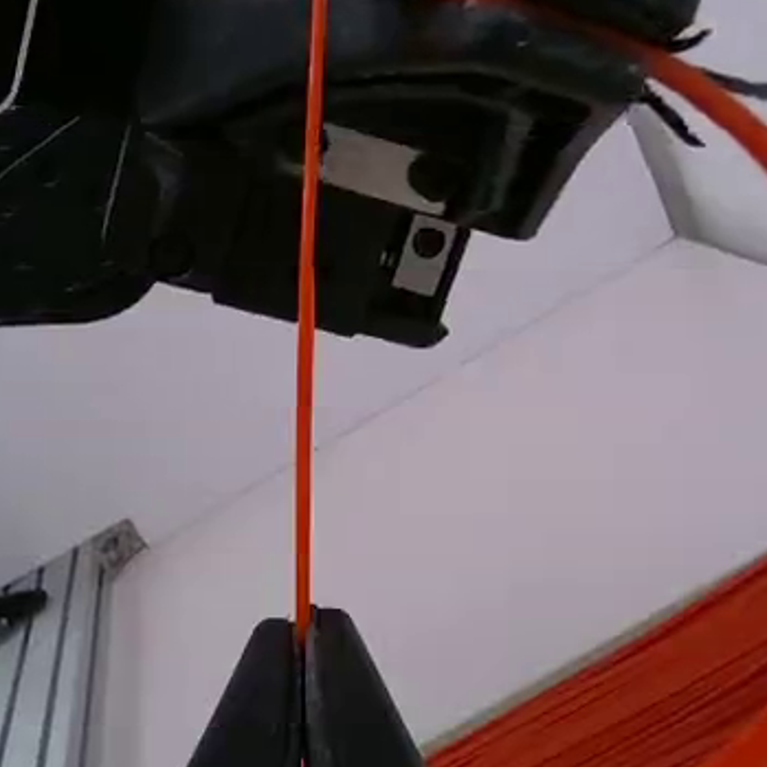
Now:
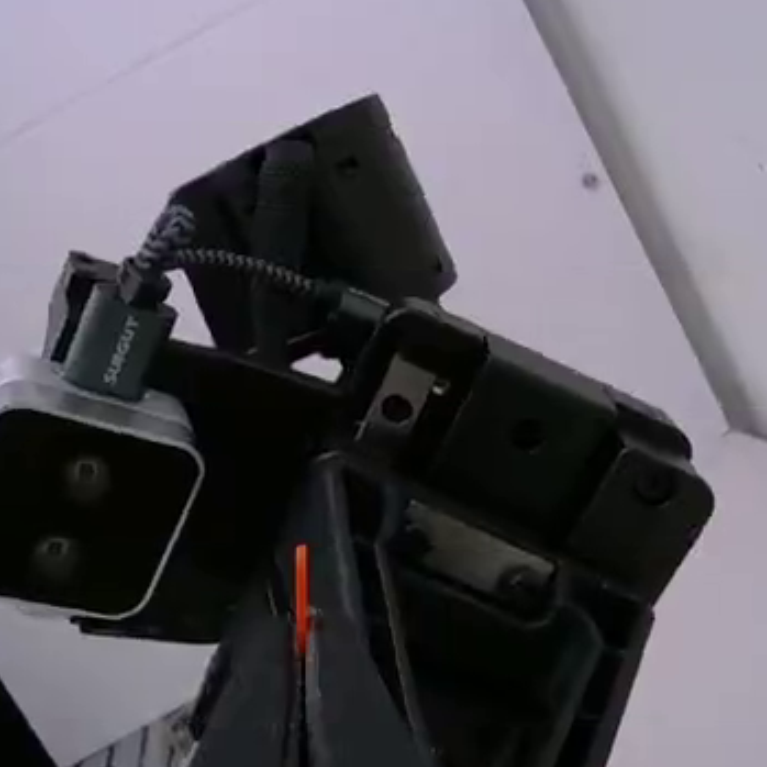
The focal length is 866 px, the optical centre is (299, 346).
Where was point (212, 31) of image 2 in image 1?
out of view
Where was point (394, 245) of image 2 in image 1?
moved
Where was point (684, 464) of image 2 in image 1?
moved
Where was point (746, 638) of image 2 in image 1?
[681, 437]
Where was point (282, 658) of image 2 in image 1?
on the gripper
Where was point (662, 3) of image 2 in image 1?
out of view
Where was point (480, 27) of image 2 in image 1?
out of view
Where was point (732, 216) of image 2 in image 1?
out of view
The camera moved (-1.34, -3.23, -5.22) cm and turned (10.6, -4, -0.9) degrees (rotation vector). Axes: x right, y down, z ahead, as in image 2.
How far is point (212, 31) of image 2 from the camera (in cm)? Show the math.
Match in image 1: out of view, so can't triangulate
Estimated depth ≈ 80.4 cm
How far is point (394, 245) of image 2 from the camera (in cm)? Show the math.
Match in image 1: it moved, so can't triangulate
Estimated depth ≈ 23.1 cm
